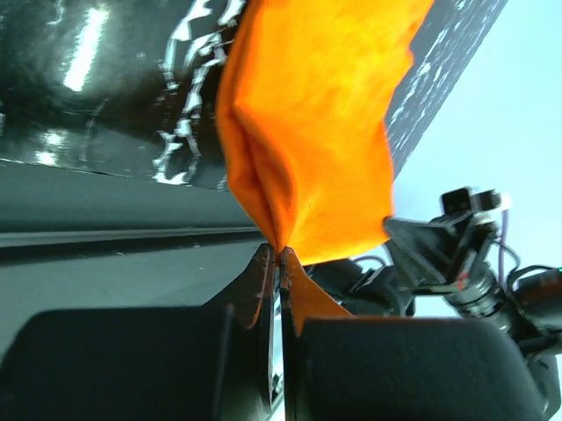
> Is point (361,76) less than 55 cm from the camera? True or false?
True
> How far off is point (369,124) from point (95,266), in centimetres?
About 21.8 cm
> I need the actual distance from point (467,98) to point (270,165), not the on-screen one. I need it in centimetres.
About 68.0 cm
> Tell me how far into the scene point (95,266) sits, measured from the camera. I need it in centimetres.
About 17.3 cm
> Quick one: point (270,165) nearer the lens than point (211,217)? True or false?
True
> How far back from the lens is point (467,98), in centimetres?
About 68.3 cm
